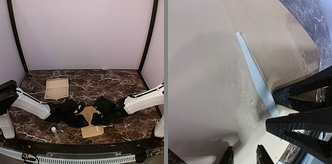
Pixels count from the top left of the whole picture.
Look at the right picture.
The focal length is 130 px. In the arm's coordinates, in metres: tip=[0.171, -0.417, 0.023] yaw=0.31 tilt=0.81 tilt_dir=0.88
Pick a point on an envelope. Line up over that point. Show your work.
Envelope: pixel (184, 69)
Spot straight below the gripper: (239, 147)
Gap right in the picture ≈ -0.041 m
Gap up in the picture ≈ 0.065 m
Picture right, in the arm's axes = (cos(yaw), sin(yaw)) = (cos(0.31), sin(0.31)) = (0.952, 0.305)
Picture up, in the arm's axes = (-sin(yaw), cos(yaw)) = (-0.305, 0.952)
Move = gap right · picture right + gap up · picture up = -0.041 · (0.952, 0.305) + 0.065 · (-0.305, 0.952) = (-0.059, 0.049) m
Target = tip + move = (0.171, -0.417) + (-0.059, 0.049) = (0.112, -0.368) m
Distance to move = √((-0.059)² + 0.049²) = 0.077 m
Already lined up (within 0.02 m)? 0.077 ≥ 0.02, so no
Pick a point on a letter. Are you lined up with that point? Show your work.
Letter: pixel (255, 74)
Spot straight below the gripper: (239, 147)
Gap right in the picture ≈ 0.019 m
Gap up in the picture ≈ 0.062 m
Picture right, in the arm's axes = (cos(yaw), sin(yaw)) = (cos(0.31), sin(0.31)) = (0.952, 0.305)
Picture up, in the arm's axes = (-sin(yaw), cos(yaw)) = (-0.305, 0.952)
Move = gap right · picture right + gap up · picture up = 0.019 · (0.952, 0.305) + 0.062 · (-0.305, 0.952) = (-0.001, 0.065) m
Target = tip + move = (0.171, -0.417) + (-0.001, 0.065) = (0.170, -0.352) m
Distance to move = √((-0.001)² + 0.065²) = 0.065 m
Lined up (within 0.02 m)? 0.065 ≥ 0.02, so no
